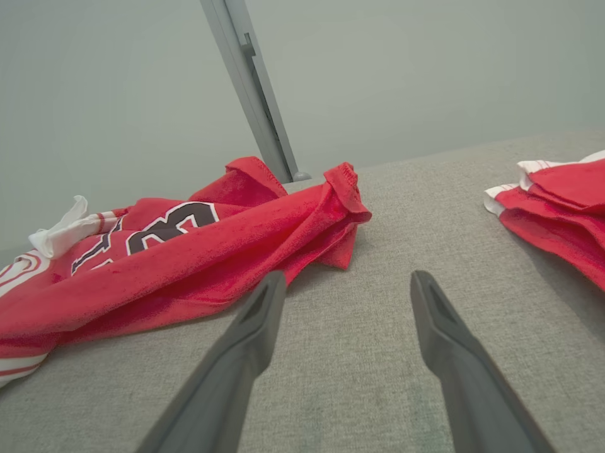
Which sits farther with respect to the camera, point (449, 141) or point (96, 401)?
point (449, 141)

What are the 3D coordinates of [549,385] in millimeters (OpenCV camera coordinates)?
(105, 68, 114)

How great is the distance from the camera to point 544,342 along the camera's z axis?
12.8cm

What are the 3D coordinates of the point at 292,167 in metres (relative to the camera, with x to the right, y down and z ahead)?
(-0.021, -0.129, 0.702)

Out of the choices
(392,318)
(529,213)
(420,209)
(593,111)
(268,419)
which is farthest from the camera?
(593,111)

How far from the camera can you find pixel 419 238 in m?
0.211

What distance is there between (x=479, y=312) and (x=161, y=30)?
2.156 ft

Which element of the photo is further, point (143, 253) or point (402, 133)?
point (402, 133)

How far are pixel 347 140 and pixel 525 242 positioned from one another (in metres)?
0.508

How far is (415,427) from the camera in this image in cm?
11.4

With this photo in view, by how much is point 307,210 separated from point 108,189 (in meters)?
0.721

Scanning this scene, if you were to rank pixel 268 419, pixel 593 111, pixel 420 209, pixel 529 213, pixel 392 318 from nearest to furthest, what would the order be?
pixel 268 419 → pixel 392 318 → pixel 529 213 → pixel 420 209 → pixel 593 111

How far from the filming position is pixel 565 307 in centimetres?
13.7

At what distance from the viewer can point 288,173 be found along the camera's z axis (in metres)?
0.718

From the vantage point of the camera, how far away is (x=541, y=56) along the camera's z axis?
517 mm

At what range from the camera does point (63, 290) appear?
0.197 meters

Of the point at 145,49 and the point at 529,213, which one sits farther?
the point at 145,49

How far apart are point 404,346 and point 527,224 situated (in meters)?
0.115

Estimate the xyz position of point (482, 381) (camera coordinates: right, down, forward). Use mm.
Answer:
(38, 33, 59)

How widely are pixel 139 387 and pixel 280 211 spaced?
0.125 meters

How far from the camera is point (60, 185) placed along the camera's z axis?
30.32 inches

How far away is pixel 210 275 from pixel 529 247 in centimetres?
20.0

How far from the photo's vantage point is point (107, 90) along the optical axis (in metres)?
0.641
